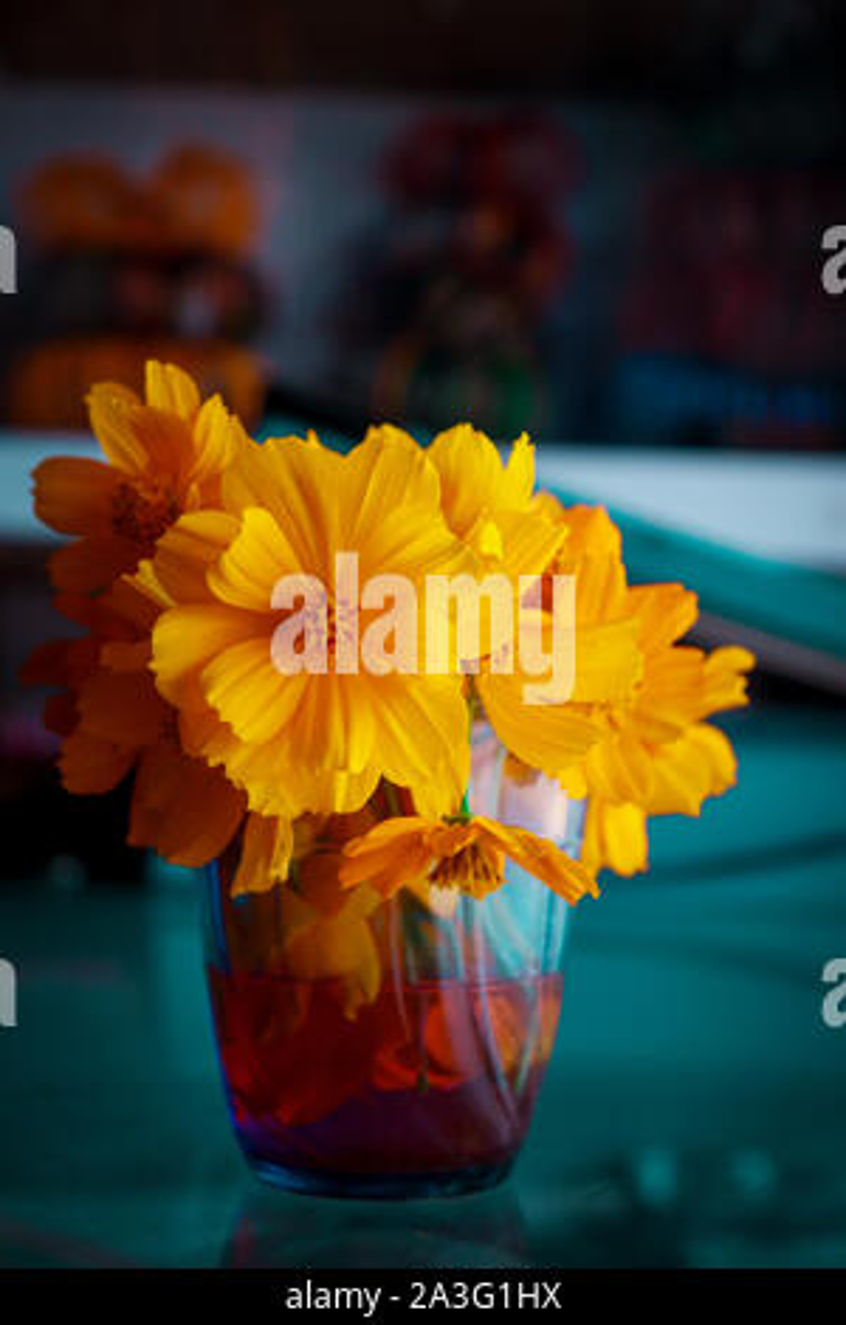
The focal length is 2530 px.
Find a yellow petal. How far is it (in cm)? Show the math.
Position in the image: (252, 562)
Endpoints: (235, 604), (272, 517)
Size in the image = √((272 − 235)² + (604 − 517)²) = 95 px
True size ≈ 1.5 cm
Distance = focal length × true size / size in the image = 2530 × 1.5 / 95 = 39.9 cm
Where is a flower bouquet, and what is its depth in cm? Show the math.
Position in the image: (370, 754)
Endpoints: (179, 370), (500, 1171)
Size in the image = √((500 − 179)² + (1171 − 370)²) = 863 px
True size ≈ 15.1 cm
Distance = focal length × true size / size in the image = 2530 × 15.1 / 863 = 44.3 cm
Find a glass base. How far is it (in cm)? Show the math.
Position in the image: (379, 1182)
Endpoints: (258, 1176), (503, 1179)
Size in the image = √((503 − 258)² + (1179 − 1176)²) = 245 px
True size ≈ 4.6 cm
Distance = focal length × true size / size in the image = 2530 × 4.6 / 245 = 47.5 cm
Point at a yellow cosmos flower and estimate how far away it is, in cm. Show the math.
Position in the image: (241, 627)
Endpoints: (291, 438), (322, 810)
Size in the image = √((322 − 291)² + (810 − 438)²) = 373 px
True size ≈ 6.1 cm
Distance = focal length × true size / size in the image = 2530 × 6.1 / 373 = 41.4 cm
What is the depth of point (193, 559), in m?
0.418
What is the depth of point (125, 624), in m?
0.451
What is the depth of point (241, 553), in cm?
40.8
